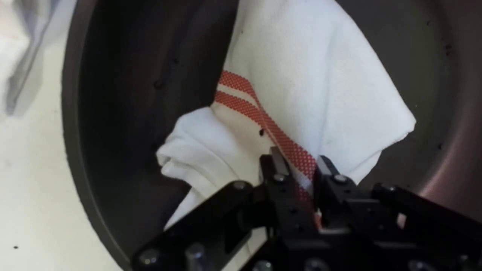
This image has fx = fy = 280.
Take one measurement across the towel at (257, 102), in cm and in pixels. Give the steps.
Actual size ≈ 12.7 cm
Opposite edges: (179, 117), (390, 79)
Size in pixels = √((390 − 179)² + (117 − 79)²) = 214 px
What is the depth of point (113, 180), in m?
0.162
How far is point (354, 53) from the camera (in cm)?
14.9
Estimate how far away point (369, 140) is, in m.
0.157
